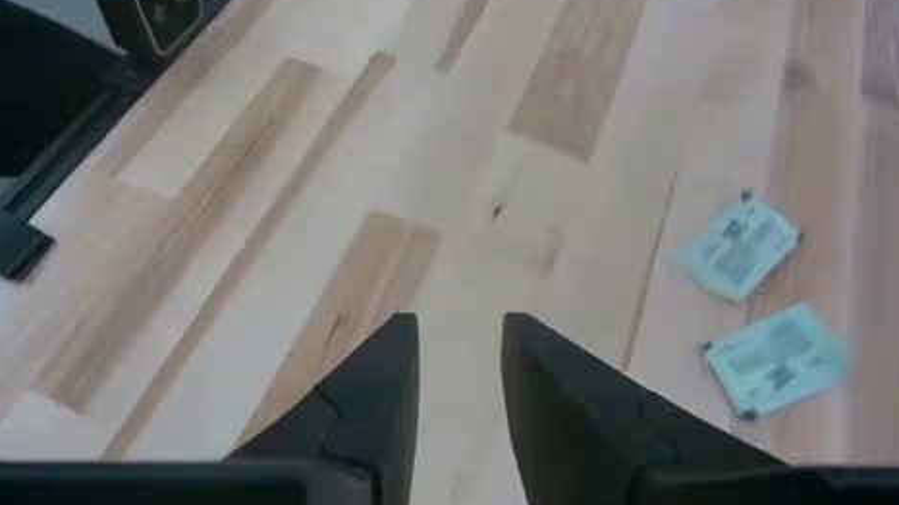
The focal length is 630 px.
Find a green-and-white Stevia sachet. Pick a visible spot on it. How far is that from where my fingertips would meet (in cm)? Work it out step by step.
Where the fingertips would meet: at (463, 337), depth: about 10.9 cm
Green-and-white Stevia sachet: at (778, 361), depth: about 26.9 cm
Ahead = object depth - fingertip depth = 26.9 - 10.9 = 16.0 cm
Right of the fingertips: about 15.2 cm
Down from the fingertips: about 3.8 cm
Straight-line distance = sqrt(ahead^2 + right^2 + down^2) = sqrt(16.0^2 + 15.2^2 + 3.8^2) = 22.4 cm
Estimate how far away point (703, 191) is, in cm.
31.8
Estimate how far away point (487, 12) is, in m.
0.386
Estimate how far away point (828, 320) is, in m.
0.282
